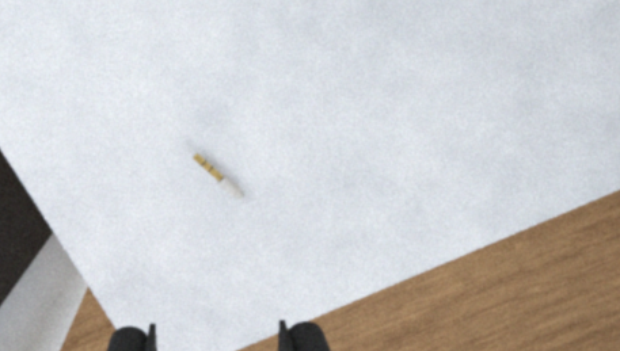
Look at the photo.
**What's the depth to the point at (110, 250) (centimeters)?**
Approximately 41.2 centimeters.

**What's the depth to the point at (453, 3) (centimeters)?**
Approximately 41.3 centimeters.

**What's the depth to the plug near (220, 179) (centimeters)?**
Approximately 40.5 centimeters.

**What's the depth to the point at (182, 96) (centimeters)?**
Approximately 38.8 centimeters.

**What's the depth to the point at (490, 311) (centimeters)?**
Approximately 159.3 centimeters.

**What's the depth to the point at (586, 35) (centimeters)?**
Approximately 44.3 centimeters.

